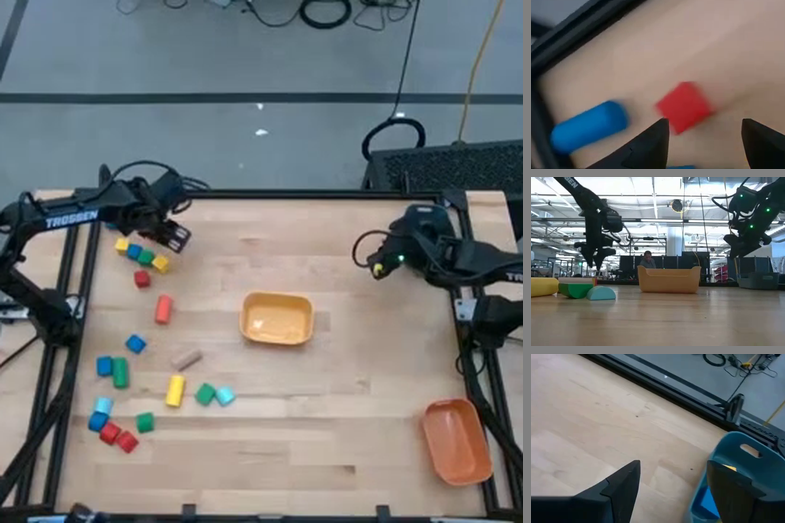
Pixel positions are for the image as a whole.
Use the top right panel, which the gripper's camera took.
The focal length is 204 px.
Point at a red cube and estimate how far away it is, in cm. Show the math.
Pixel: (684, 106)
Opposite edges: (671, 90), (697, 123)
Size in the image = √((697 - 671)² + (123 - 90)²) = 42 px
Real size ≈ 3.1 cm
Depth = focal length × real size / size in the image = 204 × 3.1 / 42 = 15.1 cm
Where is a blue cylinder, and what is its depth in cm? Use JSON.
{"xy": [587, 125], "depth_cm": 17.0}
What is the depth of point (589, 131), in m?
0.170
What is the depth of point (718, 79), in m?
0.166
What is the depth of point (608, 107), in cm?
16.9
